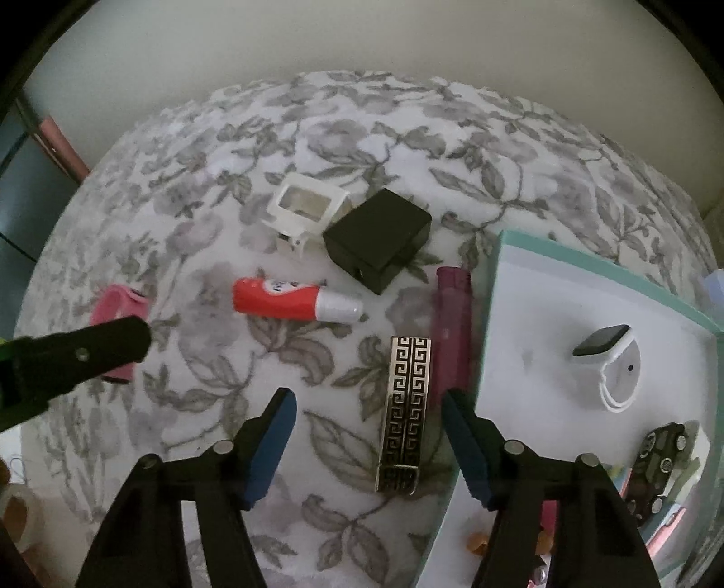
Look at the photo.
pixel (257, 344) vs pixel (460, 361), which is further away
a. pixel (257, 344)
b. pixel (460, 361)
a.
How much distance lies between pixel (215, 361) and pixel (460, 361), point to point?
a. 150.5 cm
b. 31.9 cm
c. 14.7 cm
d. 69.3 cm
c.
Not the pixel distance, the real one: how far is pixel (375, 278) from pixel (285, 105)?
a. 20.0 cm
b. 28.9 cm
b.
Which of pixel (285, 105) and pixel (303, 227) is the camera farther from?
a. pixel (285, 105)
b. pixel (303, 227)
a.
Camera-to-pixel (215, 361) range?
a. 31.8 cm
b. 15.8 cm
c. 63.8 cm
b.
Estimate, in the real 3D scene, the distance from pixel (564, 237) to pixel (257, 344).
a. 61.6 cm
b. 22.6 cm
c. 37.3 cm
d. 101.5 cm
b.
